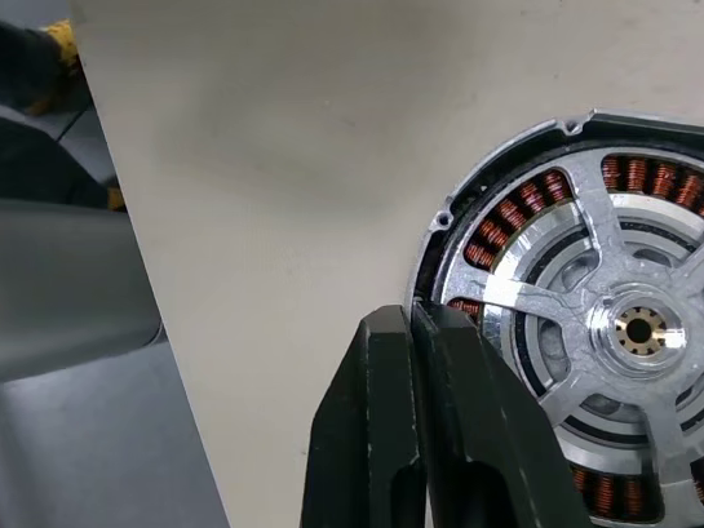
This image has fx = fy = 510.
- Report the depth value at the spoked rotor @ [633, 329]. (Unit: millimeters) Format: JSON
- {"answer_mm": 108}
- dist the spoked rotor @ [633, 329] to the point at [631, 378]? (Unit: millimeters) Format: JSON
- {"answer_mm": 11}
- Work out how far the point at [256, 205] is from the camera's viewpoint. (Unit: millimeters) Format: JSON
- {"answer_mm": 142}
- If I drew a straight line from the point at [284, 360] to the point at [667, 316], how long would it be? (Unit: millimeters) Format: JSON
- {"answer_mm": 93}
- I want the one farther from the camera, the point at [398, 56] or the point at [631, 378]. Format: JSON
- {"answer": "point at [398, 56]"}
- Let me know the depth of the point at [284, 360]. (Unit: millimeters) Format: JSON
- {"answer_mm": 139}
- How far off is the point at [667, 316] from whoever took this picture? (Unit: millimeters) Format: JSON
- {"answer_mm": 107}
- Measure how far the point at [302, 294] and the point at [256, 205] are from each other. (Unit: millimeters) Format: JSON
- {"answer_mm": 28}
